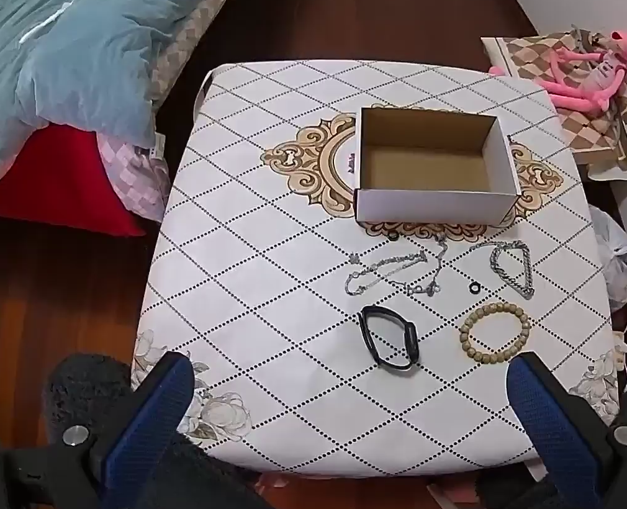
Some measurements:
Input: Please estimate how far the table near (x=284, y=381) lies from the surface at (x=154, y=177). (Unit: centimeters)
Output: 44.5 cm
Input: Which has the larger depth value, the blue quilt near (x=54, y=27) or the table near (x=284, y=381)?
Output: The blue quilt
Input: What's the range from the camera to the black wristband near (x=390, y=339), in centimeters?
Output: 38.9 cm
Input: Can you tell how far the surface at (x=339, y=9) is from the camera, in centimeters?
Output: 137.2 cm
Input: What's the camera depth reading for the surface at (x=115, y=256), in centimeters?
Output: 97.9 cm
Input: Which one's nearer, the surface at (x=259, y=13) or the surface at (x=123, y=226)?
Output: The surface at (x=123, y=226)
